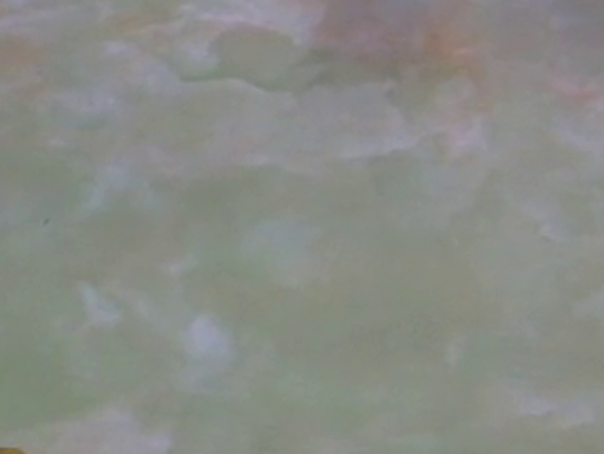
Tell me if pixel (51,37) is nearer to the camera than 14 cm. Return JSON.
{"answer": false}
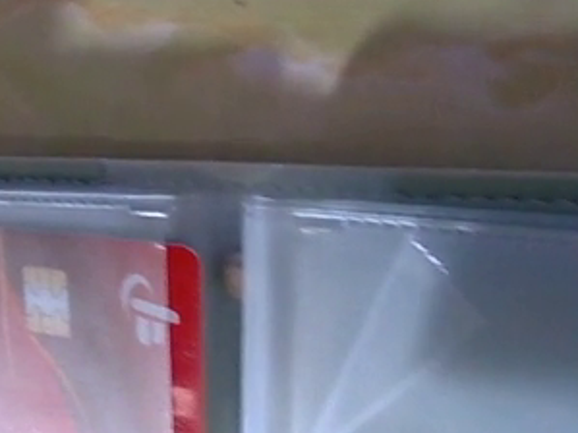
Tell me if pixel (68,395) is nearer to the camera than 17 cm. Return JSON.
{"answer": true}
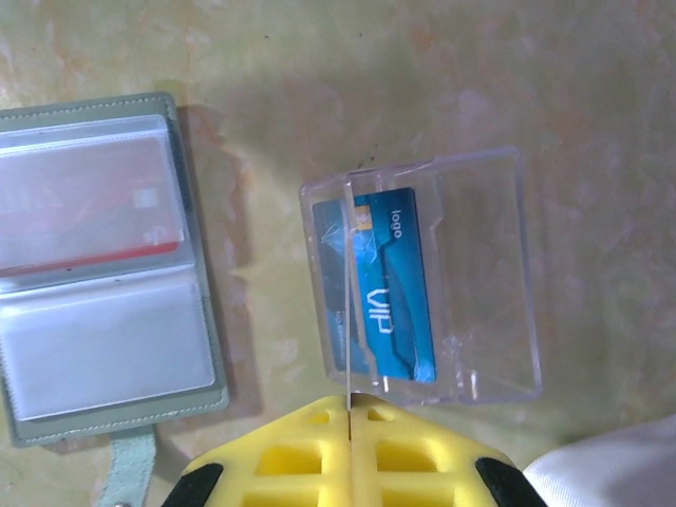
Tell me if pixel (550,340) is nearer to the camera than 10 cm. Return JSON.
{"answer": false}
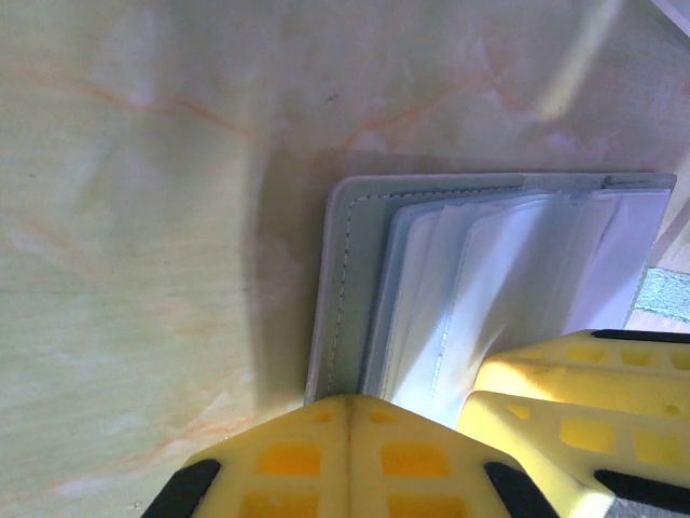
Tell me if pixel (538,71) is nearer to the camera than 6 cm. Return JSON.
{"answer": false}
